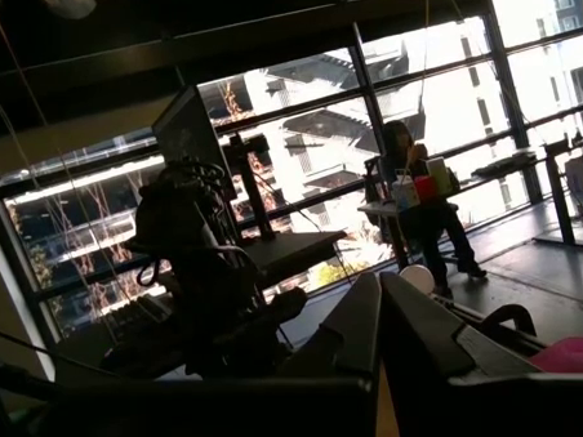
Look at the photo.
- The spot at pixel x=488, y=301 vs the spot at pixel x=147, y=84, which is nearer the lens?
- the spot at pixel x=488, y=301
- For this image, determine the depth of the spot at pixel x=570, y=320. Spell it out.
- seven feet
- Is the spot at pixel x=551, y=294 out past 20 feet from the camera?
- nope
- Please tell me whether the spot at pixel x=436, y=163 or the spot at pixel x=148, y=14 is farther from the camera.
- the spot at pixel x=148, y=14
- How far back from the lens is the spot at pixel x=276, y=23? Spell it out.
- twelve feet
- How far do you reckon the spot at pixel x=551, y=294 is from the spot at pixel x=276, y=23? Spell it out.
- ten feet
